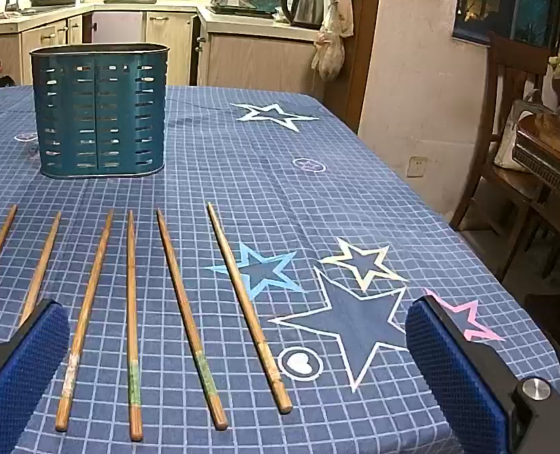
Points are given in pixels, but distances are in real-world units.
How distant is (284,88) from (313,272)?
1.51 metres

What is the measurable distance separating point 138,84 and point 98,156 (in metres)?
0.09

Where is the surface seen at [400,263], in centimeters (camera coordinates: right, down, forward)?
(10.8, 3.4, 36.4)

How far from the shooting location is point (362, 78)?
146.7cm

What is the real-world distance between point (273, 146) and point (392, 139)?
1.17m

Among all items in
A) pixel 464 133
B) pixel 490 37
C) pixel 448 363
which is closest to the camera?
pixel 448 363

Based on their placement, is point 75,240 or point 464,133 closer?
point 75,240

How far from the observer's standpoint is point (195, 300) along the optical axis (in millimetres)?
293

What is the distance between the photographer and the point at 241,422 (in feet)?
0.70

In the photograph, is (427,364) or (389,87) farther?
(389,87)

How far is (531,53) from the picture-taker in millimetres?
1543

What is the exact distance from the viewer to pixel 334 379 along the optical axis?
0.812ft

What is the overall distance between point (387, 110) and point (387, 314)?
138.9cm

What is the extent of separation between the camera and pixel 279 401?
0.22 metres

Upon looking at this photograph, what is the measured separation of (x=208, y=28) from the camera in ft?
4.95

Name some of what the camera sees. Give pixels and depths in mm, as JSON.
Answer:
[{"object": "holder", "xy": [99, 110], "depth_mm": 394}]

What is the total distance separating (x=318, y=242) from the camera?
0.38m

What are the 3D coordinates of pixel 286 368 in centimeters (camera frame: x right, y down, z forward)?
(0.5, 8.9, 25.1)
